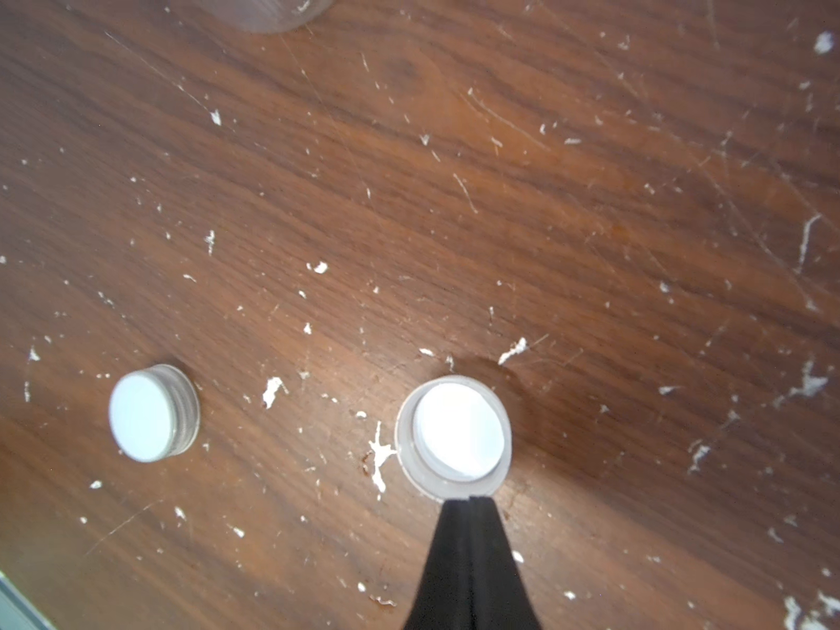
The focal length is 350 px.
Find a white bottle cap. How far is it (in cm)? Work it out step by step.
Location: (153, 399)
Opposite edges: (141, 370), (167, 456)
Size in pixels = √((167 − 141)² + (456 − 370)²) = 90 px
Real size ≈ 3.8 cm
Distance = focal length × real size ÷ size in pixels = 350 × 3.8 ÷ 90 = 14.8 cm
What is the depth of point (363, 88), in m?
0.140
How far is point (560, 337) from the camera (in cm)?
12.5
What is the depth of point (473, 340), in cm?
13.3
